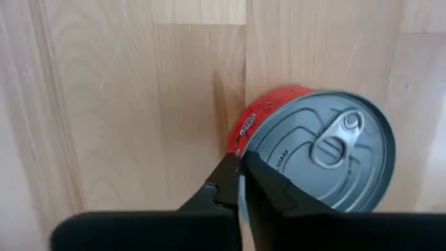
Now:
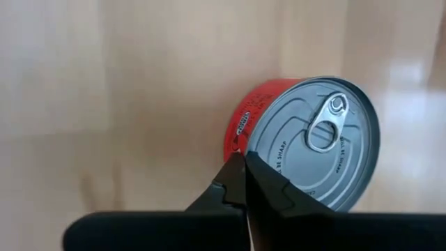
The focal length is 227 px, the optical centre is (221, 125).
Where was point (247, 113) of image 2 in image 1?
moved
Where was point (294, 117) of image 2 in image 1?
moved
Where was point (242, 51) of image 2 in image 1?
out of view
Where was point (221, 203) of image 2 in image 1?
on the gripper
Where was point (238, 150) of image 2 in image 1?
on the gripper
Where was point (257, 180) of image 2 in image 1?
on the gripper
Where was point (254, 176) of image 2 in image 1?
on the gripper
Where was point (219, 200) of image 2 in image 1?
on the gripper
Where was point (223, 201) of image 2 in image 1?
on the gripper
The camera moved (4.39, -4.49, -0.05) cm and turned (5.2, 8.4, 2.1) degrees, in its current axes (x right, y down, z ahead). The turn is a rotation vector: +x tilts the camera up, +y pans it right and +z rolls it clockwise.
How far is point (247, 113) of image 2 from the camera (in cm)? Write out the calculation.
In image 1: it moved, so can't triangulate
Estimated depth ≈ 11.7 cm
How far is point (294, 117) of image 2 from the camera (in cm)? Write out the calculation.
In image 1: it moved, so can't triangulate
Estimated depth ≈ 11.5 cm
